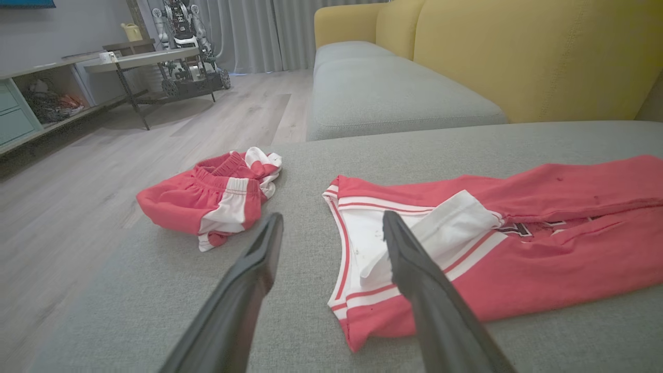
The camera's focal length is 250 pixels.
Looking through the camera, the spot at [305, 103] is about 204 cm away.
From the camera's viewpoint, the farther of the spot at [198, 33] and the spot at [481, 206] is the spot at [198, 33].
The jersey at pixel [544, 248] lies at roughly 22 cm from the camera.
Relative to the camera, the spot at [221, 161] sits at a depth of 35 cm.
The distance from the camera to the spot at [560, 315] comes out to 19 cm.
Of the spot at [159, 141] and the spot at [511, 324], the more remote from the camera is the spot at [159, 141].
